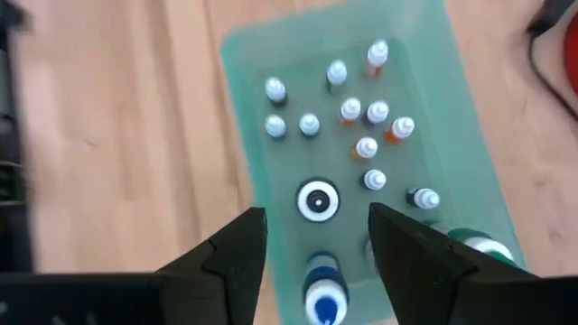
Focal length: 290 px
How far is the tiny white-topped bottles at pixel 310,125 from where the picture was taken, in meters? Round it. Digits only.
0.25
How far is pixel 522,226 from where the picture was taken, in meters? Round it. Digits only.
0.27
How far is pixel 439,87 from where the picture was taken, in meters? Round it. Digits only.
0.28
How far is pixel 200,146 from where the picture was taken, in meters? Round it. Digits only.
0.29
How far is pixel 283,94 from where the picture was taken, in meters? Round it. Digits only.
0.27
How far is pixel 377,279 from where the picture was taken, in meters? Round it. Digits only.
0.27
